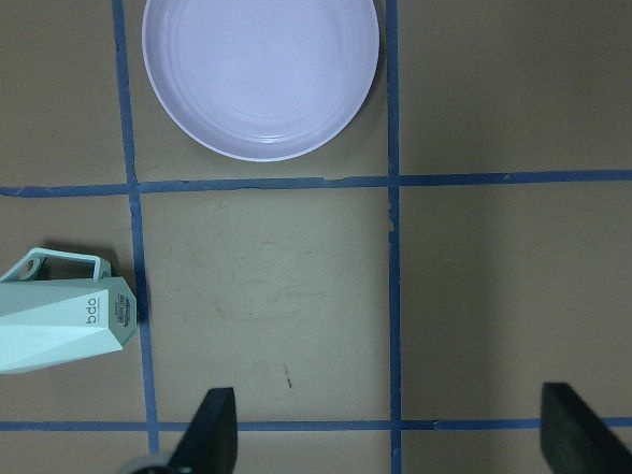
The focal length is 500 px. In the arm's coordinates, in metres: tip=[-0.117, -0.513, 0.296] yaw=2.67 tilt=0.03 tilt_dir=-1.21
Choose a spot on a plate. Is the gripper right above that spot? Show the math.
Plate: pixel (260, 55)
Spot straight below the gripper: (370, 249)
Offset right in the picture ≈ -0.093 m
Offset up in the picture ≈ 0.176 m
Picture right, in the arm's axes = (cos(yaw), sin(yaw)) = (cos(2.67), sin(2.67)) = (-0.891, 0.454)
Picture up, in the arm's axes = (-sin(yaw), cos(yaw)) = (-0.454, -0.891)
Move = offset right × picture right + offset up × picture up = -0.093 × (-0.891, 0.454) + 0.176 × (-0.454, -0.891) = (0.003, -0.199) m
New position = tip + move = (-0.117, -0.513) + (0.003, -0.199) = (-0.114, -0.712) m
Distance to move = √(0.003² + (-0.199)²) = 0.199 m
Lined up (within 0.02 m)? 0.199 ≥ 0.02, so no
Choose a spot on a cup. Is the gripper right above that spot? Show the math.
Cup: pixel (65, 319)
Spot straight below the gripper: (370, 249)
Offset right in the picture ≈ -0.255 m
Offset up in the picture ≈ -0.045 m
Picture right, in the arm's axes = (cos(yaw), sin(yaw)) = (cos(2.67), sin(2.67)) = (-0.891, 0.454)
Picture up, in the arm's axes = (-sin(yaw), cos(yaw)) = (-0.454, -0.891)
Move = offset right × picture right + offset up × picture up = -0.255 × (-0.891, 0.454) + (-0.045) × (-0.454, -0.891) = (0.248, -0.076) m
New position = tip + move = (-0.117, -0.513) + (0.248, -0.076) = (0.131, -0.589) m
Distance to move = √(0.248² + (-0.076)²) = 0.259 m
Lined up (within 0.02 m)? 0.259 ≥ 0.02, so no
